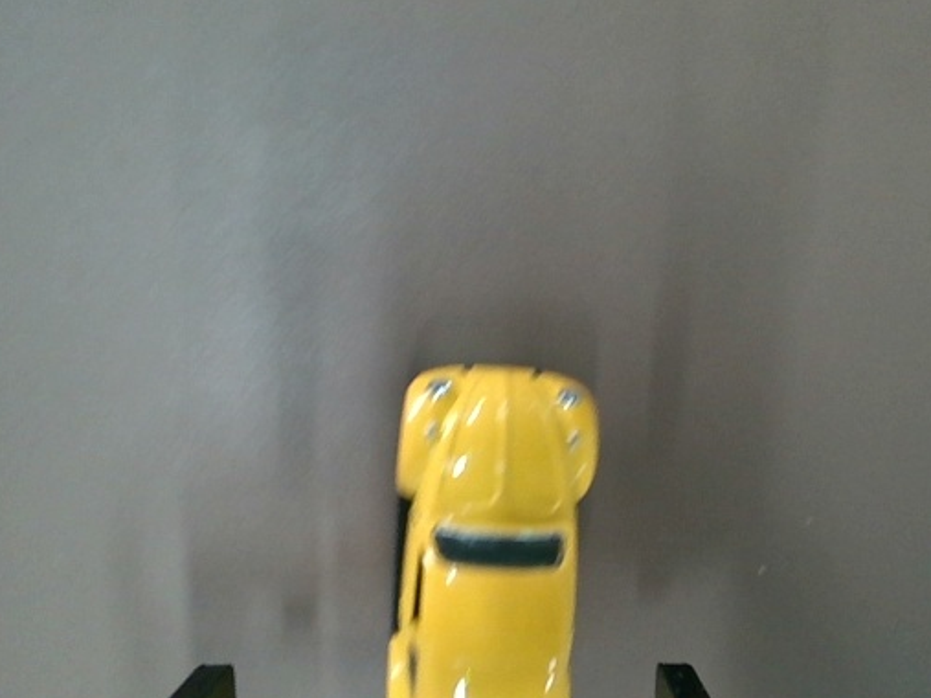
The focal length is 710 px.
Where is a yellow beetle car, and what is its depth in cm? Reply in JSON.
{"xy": [496, 450], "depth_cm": 15.9}
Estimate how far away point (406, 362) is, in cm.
18.0
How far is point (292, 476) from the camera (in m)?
0.181
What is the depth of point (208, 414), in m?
0.176
